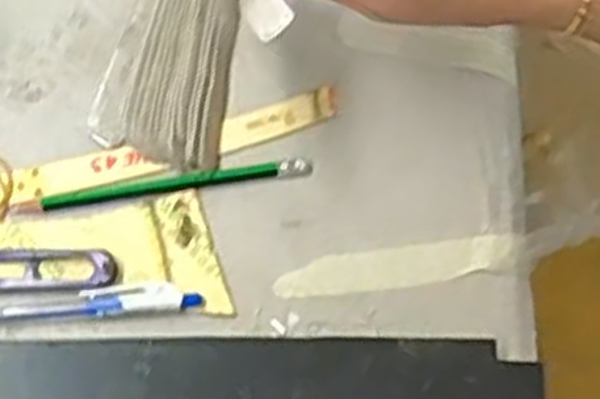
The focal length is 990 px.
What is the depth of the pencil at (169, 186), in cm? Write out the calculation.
Opposite edges: (28, 203), (312, 163)
Actual size across the view ~ 13.9 cm
Size in the image = sqrt((312 - 28)**2 + (203 - 163)**2) = 287 px
Distance from the camera = focal length * actual size / size in the image = 990 * 13.9 / 287 = 47.9 cm
